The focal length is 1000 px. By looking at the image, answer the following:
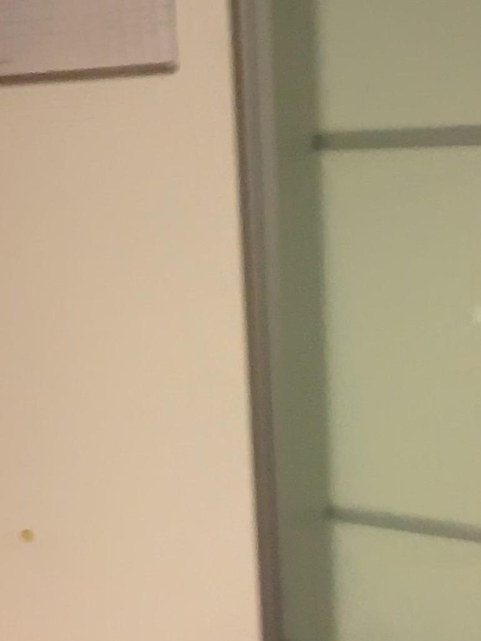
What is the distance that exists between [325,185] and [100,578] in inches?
17.0

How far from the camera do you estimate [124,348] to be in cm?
90

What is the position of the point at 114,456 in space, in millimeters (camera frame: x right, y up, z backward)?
(-116, -126, -927)

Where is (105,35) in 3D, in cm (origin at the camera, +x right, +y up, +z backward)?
(-11, 24, -84)

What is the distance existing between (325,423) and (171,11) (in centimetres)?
37

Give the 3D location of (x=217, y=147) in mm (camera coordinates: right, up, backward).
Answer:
(-18, 142, -820)

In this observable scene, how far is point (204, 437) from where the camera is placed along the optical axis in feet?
2.89

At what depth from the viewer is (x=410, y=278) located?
88cm

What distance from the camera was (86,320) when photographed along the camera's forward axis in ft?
2.98

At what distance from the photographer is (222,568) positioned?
90 centimetres

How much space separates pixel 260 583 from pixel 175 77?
44 centimetres

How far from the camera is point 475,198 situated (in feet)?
2.76

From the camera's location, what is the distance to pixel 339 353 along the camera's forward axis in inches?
34.5

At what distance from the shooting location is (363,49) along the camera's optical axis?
85 centimetres

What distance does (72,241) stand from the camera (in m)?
0.90
